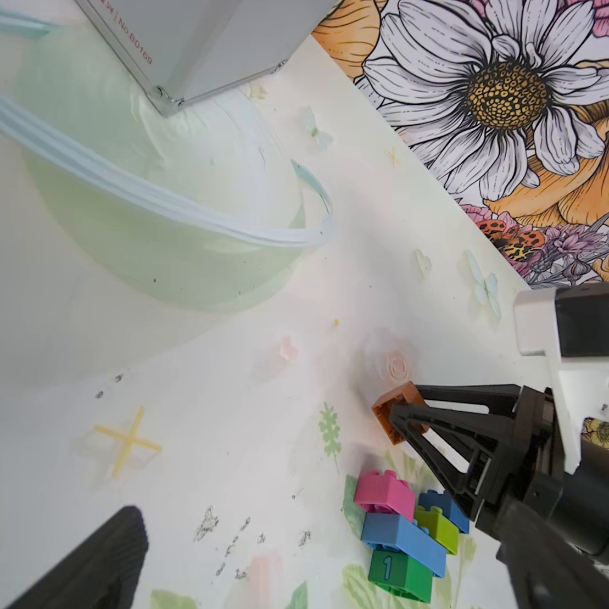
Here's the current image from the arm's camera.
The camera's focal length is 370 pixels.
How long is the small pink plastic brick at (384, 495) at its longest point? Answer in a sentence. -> I'd say 0.042 metres.
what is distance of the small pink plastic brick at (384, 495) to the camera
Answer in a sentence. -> I'd estimate 0.261 metres.
